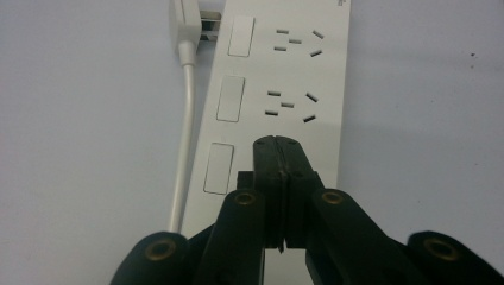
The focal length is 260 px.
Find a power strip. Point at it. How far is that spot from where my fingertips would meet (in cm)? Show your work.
Where the fingertips would meet: at (272, 157), depth ~ 11.2 cm
Power strip: at (277, 86), depth ~ 16.0 cm
Ahead = object depth - fingertip depth = 16.0 - 11.2 = 4.8 cm
Right of the fingertips ~ 0.7 cm
Down from the fingertips ~ -4.1 cm
Total distance = sqrt(ahead**2 + right**2 + down**2) = sqrt(4.8**2 + 0.7**2 + (-4.1)**2) = 6.4 cm
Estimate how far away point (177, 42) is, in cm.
17.2
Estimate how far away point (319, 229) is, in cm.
6.6
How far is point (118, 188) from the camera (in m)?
0.178
